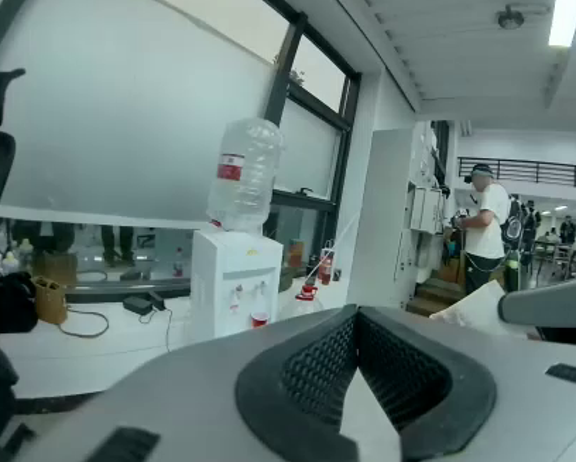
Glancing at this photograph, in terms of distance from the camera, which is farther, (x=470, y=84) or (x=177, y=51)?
(x=470, y=84)

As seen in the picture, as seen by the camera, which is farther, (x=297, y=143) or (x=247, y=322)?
(x=297, y=143)

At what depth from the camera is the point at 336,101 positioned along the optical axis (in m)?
1.935

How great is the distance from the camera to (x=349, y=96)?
1954mm

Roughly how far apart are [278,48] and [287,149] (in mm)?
827

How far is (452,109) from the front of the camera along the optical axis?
2091 mm

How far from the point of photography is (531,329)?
0.090 m

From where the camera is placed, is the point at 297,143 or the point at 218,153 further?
the point at 297,143

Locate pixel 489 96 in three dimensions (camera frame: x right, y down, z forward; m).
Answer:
(2.579, -1.814, 1.672)

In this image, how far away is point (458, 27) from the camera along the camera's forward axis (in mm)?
1030

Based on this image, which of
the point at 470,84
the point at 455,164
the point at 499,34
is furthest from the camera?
the point at 455,164

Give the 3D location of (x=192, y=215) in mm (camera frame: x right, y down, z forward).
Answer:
(-591, -87, 1343)

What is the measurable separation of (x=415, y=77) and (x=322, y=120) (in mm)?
1605

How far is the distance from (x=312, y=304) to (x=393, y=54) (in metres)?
2.608

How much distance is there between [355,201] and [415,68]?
191.3 centimetres

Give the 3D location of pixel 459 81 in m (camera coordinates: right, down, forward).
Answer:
(2.029, -1.898, 1.695)

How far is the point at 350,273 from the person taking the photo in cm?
193.9

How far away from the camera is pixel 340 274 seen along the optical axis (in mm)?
1925

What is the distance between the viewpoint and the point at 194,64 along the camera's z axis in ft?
3.505

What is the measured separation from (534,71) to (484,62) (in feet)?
2.024

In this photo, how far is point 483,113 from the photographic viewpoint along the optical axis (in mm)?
1774

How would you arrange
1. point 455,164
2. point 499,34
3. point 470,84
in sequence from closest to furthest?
1. point 499,34
2. point 470,84
3. point 455,164

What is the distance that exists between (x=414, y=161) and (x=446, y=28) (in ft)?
4.710
